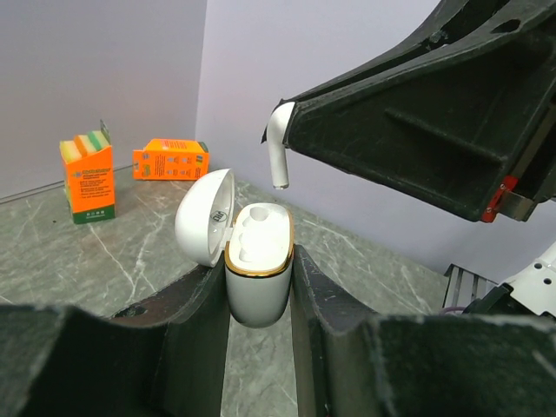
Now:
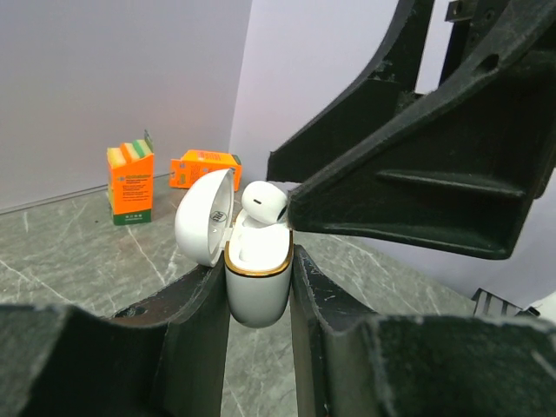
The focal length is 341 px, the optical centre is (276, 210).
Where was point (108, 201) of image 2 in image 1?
[66, 199]
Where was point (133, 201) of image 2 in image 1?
[93, 197]
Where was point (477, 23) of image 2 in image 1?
moved
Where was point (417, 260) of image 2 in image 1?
[391, 239]
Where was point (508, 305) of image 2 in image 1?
[479, 278]
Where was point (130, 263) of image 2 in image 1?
[94, 264]
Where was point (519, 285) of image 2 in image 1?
[488, 258]
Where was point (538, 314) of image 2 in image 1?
[511, 289]
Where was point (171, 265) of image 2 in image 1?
[139, 263]
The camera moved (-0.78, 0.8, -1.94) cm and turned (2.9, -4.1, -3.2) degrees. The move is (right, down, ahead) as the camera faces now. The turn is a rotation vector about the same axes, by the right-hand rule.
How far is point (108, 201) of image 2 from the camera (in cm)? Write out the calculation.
In image 1: (66, 199)
Lens distortion: small
Without the rotation = (66, 199) rotated by (-2.9, 4.1, 3.2) degrees = (99, 206)
Shift in x = 99 - 108 = -9 px, too small to triangulate
Depth by eye ≈ 68.1 cm
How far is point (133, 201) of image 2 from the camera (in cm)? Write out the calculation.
In image 1: (93, 197)
Lens distortion: small
Without the rotation = (93, 197) rotated by (-2.9, 4.1, 3.2) degrees = (124, 205)
Shift in x = 124 - 133 = -9 px, too small to triangulate
Depth by eye ≈ 61.1 cm
